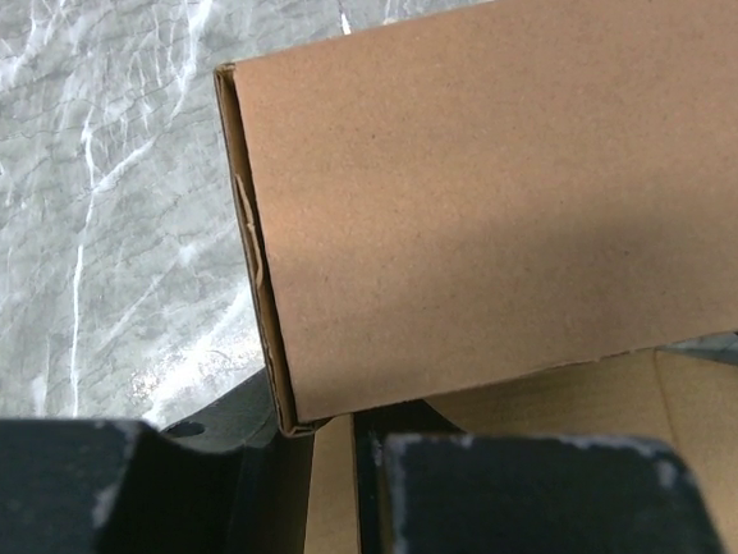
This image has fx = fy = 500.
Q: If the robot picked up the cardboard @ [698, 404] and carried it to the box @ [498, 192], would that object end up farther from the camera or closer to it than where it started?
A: closer
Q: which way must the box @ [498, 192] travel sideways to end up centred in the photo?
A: left
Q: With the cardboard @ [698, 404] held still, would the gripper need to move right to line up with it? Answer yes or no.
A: yes
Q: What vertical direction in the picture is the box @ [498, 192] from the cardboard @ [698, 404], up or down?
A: up
